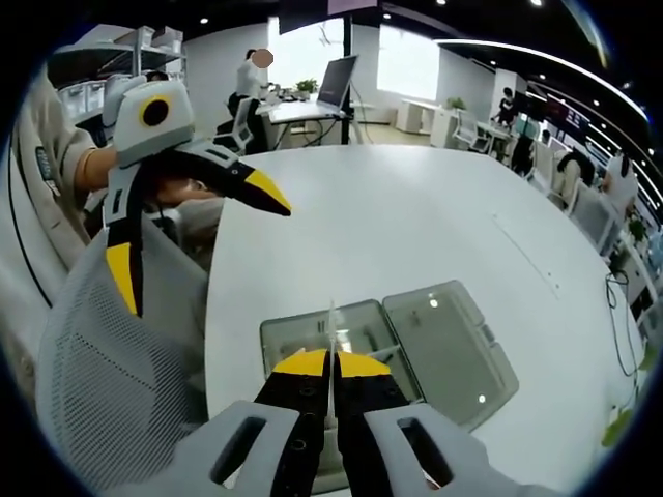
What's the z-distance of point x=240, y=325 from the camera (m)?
0.229 m
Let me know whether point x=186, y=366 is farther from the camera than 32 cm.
no
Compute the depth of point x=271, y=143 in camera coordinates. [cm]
222.3 cm
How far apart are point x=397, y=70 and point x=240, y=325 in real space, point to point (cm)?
530.8 cm
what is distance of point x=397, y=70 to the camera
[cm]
335.3 cm
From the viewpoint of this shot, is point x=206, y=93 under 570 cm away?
yes
